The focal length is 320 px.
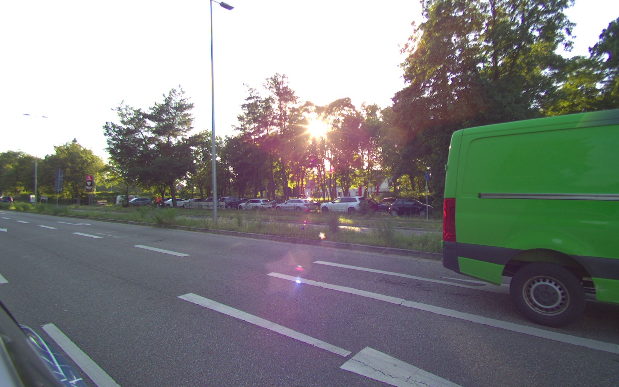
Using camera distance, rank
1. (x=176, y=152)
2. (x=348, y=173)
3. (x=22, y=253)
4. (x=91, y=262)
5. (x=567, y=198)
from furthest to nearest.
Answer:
(x=348, y=173), (x=176, y=152), (x=22, y=253), (x=91, y=262), (x=567, y=198)

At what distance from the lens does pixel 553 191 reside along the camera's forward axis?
356cm

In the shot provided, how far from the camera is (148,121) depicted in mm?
39656

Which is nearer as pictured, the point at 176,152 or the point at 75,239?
the point at 75,239

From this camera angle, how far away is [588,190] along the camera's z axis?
3386mm

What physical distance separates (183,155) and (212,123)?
92.5 ft

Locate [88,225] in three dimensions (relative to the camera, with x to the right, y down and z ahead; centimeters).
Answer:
(-1225, 180, 1819)

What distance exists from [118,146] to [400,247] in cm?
3925

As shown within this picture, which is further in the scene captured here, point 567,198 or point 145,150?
point 145,150

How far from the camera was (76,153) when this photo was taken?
6945 cm

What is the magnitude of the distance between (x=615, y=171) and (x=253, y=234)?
9711 mm

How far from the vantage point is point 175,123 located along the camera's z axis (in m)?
37.7

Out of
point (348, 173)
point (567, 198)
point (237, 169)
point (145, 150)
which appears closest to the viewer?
point (567, 198)

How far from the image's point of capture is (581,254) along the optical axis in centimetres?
340

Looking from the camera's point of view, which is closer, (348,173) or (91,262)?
(91,262)

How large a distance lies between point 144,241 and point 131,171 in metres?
29.1

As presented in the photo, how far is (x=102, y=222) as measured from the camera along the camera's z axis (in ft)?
65.6

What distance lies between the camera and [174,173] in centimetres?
4026

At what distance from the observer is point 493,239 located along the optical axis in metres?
3.91

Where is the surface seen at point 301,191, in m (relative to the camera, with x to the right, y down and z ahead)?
(-0.54, -0.15, 61.31)

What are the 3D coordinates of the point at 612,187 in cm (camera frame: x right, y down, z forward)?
(311, -5, 325)

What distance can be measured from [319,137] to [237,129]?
17.5 m

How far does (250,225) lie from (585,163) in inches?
434
